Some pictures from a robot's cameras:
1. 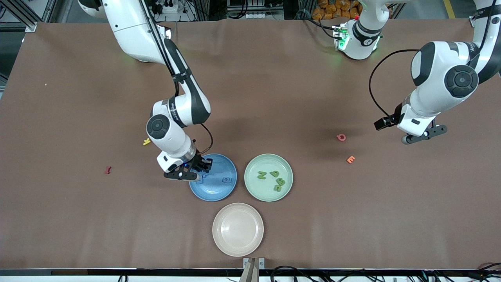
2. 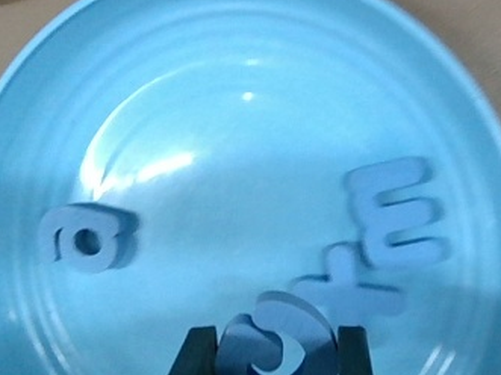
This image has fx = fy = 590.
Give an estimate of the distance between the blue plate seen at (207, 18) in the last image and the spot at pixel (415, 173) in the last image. The distance is about 89 mm.
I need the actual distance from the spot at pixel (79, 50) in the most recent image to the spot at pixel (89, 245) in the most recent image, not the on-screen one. Around 73 mm.
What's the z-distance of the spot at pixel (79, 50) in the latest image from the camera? Somewhere near 214 mm.
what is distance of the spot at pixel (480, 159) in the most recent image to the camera The depth is 176 mm.
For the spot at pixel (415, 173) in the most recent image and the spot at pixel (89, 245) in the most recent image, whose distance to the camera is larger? The spot at pixel (89, 245) in the most recent image, it's more distant.
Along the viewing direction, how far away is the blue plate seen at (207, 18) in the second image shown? It's 204 mm away.
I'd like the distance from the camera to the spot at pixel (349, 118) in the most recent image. The depth is 199 mm.
